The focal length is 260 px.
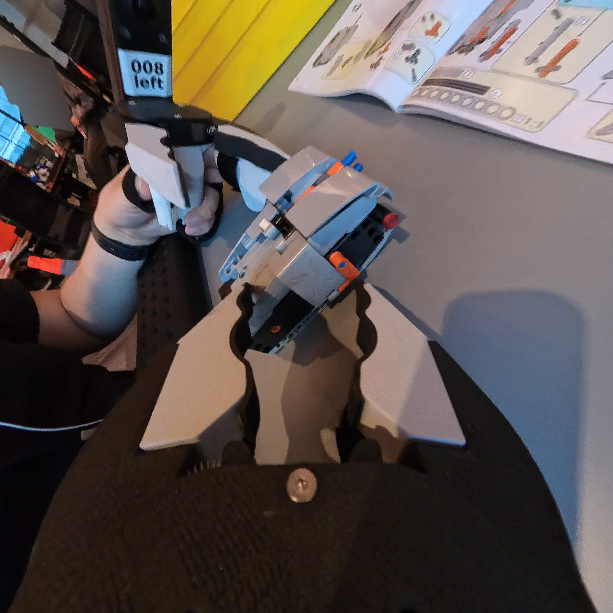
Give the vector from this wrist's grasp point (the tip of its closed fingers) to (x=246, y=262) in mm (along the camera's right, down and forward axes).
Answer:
(-35, -14, 7)

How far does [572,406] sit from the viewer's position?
0.306ft

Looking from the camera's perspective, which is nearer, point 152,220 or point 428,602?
point 428,602

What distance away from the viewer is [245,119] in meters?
0.34

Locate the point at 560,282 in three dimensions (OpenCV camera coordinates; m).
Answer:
(0.105, -0.010, 0.107)

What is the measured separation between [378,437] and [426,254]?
4.29 inches

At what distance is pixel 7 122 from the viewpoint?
163.38 inches

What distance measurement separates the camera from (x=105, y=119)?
0.19m

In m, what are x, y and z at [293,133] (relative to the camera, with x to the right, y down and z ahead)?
(-0.014, -0.178, 0.264)

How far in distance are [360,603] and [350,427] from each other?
0.331 feet

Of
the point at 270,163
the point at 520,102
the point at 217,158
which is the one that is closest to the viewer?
the point at 520,102

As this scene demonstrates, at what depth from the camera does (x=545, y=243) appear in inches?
4.48

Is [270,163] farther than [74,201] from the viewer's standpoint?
No

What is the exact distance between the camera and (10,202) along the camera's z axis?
160.8 centimetres

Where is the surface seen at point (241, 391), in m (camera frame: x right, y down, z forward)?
(-0.019, 0.024, 0.074)

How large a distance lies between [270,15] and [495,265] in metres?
0.38

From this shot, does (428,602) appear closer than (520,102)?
Yes

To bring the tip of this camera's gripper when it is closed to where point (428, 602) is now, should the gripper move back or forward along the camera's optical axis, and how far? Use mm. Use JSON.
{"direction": "back", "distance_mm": 116}

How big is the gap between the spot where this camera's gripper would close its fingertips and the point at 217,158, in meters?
0.16

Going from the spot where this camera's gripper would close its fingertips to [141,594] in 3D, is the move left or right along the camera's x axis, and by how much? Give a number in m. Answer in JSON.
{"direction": "left", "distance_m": 0.023}

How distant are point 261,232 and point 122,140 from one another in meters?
0.11

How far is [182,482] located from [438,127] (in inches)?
8.63

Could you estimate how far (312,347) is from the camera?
0.17 metres

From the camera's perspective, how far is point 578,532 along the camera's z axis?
0.08m

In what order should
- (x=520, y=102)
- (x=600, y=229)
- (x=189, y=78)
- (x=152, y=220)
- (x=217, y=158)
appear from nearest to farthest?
(x=600, y=229), (x=520, y=102), (x=217, y=158), (x=152, y=220), (x=189, y=78)

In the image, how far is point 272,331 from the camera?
155 mm

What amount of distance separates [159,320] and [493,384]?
260 millimetres
